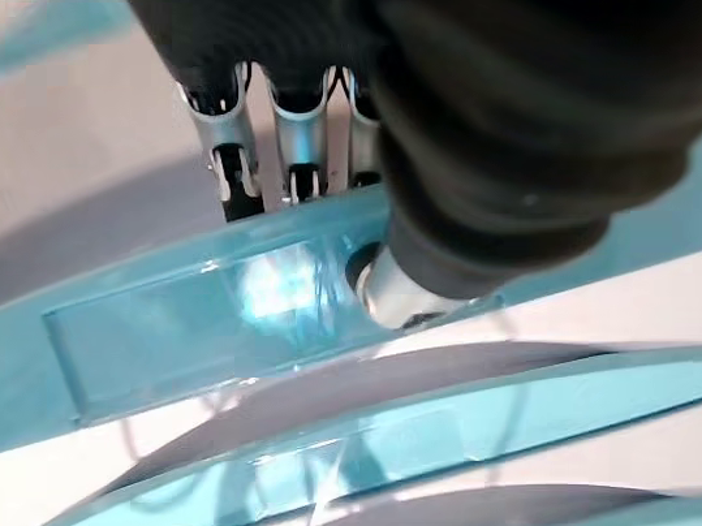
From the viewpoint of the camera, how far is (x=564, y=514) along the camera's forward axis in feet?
0.49

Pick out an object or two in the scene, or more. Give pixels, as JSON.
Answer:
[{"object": "clear handle plate", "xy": [184, 332]}]

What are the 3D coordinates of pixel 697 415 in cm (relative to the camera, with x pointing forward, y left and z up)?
(15.9, -13.6, -6.1)

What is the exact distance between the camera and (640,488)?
15.4cm

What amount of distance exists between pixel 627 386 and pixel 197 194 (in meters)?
0.20

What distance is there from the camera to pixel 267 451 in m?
0.14

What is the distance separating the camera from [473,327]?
174mm

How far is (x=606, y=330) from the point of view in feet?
0.56

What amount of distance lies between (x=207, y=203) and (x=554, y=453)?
0.612ft

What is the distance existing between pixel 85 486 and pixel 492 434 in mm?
180

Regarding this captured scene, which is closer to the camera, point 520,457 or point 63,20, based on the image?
point 520,457

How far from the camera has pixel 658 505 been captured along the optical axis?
0.15 m

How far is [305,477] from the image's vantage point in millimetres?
145

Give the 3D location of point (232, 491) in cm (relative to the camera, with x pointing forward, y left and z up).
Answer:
(14.3, 4.5, -8.7)

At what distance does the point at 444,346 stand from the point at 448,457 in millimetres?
46

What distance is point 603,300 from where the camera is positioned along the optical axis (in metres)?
0.17

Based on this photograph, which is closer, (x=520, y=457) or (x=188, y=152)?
(x=520, y=457)
